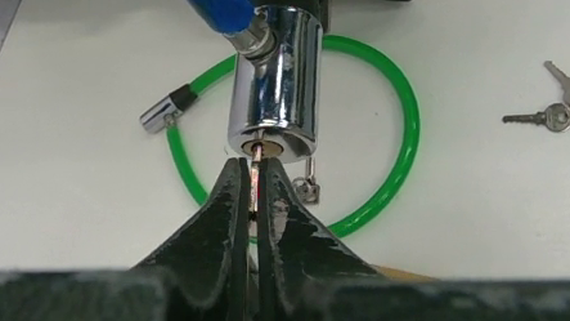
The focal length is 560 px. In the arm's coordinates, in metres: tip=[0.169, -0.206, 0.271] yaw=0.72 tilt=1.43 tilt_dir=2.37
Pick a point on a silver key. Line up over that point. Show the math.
Silver key: pixel (556, 116)
Where the gripper would land: (459, 315)
Offset right in the picture ≈ 0.086 m
Offset up in the picture ≈ 0.119 m
Picture right, in the arm's axes = (cos(yaw), sin(yaw)) = (cos(0.72), sin(0.72)) = (0.752, 0.659)
Picture up, in the arm's axes = (-sin(yaw), cos(yaw)) = (-0.659, 0.752)
Move = offset right × picture right + offset up × picture up = 0.086 × (0.752, 0.659) + 0.119 × (-0.659, 0.752) = (-0.014, 0.146) m
Target = tip + move = (0.169, -0.206) + (-0.014, 0.146) = (0.155, -0.060) m
Distance to move = √((-0.014)² + 0.146²) = 0.147 m
Lined up before the move (within 0.02 m)? 0.147 ≥ 0.02, so no
